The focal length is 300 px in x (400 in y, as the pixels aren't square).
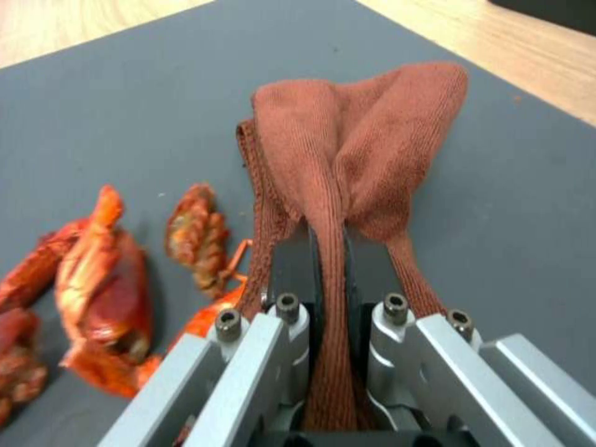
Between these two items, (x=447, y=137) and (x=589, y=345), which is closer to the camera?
(x=589, y=345)

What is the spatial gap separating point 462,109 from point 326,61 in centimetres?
11.0

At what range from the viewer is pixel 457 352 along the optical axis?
0.228 feet

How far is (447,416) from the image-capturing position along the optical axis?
0.225 ft

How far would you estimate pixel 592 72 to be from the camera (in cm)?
22.3

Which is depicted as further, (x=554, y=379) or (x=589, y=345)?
(x=589, y=345)

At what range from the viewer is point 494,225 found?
14.9 centimetres

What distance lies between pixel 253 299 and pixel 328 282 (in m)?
0.036

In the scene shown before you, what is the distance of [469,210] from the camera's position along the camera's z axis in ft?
0.511

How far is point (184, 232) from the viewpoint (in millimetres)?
143

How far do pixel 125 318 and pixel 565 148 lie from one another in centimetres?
24.2

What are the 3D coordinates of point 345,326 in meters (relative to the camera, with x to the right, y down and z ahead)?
(0.016, 0.026, 0.103)

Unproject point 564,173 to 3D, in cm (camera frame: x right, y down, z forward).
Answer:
(14.7, -2.2, 16.6)

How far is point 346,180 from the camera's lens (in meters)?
0.143

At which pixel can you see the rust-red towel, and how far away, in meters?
(347, 149), 0.151 meters

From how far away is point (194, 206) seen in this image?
0.498ft

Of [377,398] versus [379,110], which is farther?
[379,110]

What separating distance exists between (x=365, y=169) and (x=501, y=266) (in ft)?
0.228
